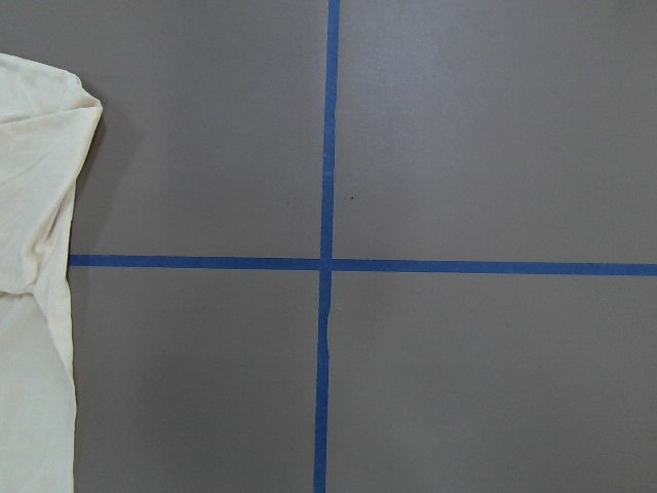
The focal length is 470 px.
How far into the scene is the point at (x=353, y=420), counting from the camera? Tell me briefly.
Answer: 0.384 metres from the camera.
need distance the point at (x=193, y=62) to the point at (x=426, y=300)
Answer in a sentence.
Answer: The distance is about 0.291 metres.
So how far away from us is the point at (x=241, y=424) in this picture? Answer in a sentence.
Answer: It's 0.385 metres away.
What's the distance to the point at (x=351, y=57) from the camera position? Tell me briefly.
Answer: Looks like 0.417 metres.
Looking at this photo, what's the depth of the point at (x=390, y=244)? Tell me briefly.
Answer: Depth: 0.399 metres.
